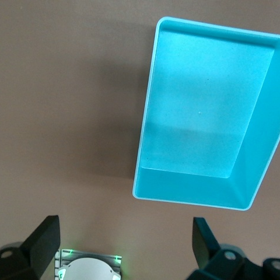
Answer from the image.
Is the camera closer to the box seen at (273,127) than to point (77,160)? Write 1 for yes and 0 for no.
1

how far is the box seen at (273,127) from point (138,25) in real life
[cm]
Roughly 30.6 cm in a straight line.

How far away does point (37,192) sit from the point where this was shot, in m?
Depth: 0.567 m.

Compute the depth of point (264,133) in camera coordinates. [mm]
424 mm, roughly.

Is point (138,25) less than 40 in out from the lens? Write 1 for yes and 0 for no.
1

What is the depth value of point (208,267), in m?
I'd say 0.097 m.

